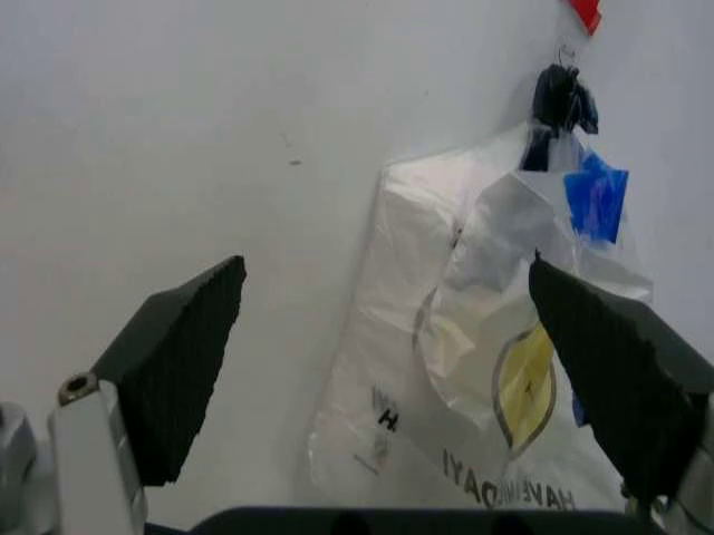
<question>Can you tell how far the surface at (333,241) is from the camera?</question>
<answer>406mm</answer>
<question>Give me the range from the camera to the surface at (315,145).</question>
<answer>377mm</answer>
<question>Range to the surface at (19,239)?</question>
<answer>353mm</answer>
<question>How far is the surface at (657,251) located from the surface at (19,239)?</question>
<answer>751mm</answer>
<question>Please tell me whether the surface at (111,260) or the surface at (657,251) is farther from the camera.</question>
<answer>the surface at (657,251)</answer>
<question>Find the distance between the surface at (328,313) and the camera.</question>
<answer>426mm</answer>
